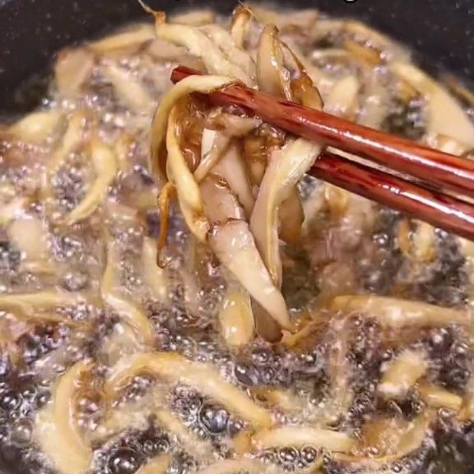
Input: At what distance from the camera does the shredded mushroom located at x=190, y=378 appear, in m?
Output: 0.369
